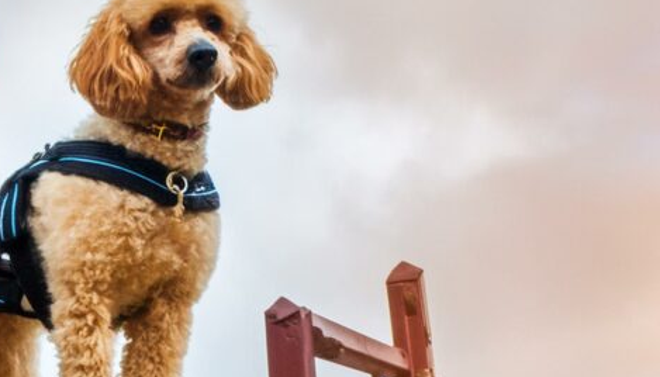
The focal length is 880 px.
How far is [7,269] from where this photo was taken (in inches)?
69.8

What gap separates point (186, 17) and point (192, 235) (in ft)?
1.76

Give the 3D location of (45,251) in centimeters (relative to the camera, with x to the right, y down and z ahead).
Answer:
(-54, 12, 162)

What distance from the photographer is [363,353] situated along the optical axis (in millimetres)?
2488

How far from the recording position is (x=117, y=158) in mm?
1666

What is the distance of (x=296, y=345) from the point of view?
6.85ft

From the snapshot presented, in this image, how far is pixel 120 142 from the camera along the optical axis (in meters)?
1.72

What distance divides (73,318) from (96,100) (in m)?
0.49

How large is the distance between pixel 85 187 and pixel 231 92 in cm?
52

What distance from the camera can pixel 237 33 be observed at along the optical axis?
2.07 meters

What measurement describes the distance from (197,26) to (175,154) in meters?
0.35

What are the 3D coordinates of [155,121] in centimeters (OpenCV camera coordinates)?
(-36, -14, 178)

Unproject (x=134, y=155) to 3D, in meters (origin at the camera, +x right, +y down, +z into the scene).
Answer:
(-0.38, -0.06, 1.68)

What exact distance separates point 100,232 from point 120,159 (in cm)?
16

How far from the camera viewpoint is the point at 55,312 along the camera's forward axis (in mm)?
1572

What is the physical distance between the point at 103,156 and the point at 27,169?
0.68 feet

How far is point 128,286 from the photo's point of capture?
1.65 m

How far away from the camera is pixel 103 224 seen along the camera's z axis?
158cm
